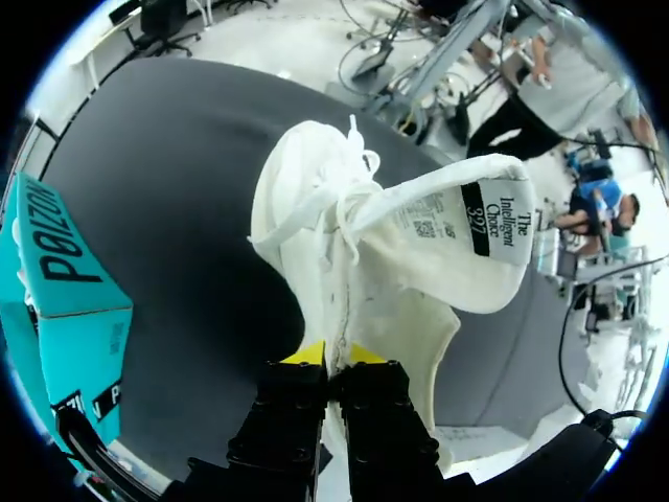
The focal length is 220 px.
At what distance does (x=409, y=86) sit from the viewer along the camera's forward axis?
0.755m

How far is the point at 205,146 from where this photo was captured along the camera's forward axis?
0.735 feet

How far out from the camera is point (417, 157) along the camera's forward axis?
0.935 feet

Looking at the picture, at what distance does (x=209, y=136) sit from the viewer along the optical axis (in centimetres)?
22.6

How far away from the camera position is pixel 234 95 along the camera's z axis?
23.9 cm

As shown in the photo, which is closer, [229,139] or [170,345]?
[170,345]

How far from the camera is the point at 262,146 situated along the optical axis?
0.786 feet

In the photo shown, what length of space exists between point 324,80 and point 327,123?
118.2 centimetres

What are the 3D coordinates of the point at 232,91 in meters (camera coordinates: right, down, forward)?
(-0.159, -0.254, 0.239)

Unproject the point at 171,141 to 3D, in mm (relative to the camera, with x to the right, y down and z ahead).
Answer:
(-231, -163, 214)

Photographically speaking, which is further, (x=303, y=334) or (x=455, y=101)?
(x=455, y=101)

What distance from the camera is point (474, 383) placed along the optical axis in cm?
26.7

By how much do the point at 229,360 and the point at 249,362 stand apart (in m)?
0.024

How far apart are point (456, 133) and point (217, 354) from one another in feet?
4.023

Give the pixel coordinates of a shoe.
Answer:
(345,251)

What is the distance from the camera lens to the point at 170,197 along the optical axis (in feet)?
0.687

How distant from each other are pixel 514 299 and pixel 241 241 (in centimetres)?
44.8

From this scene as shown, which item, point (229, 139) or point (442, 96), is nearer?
point (229, 139)
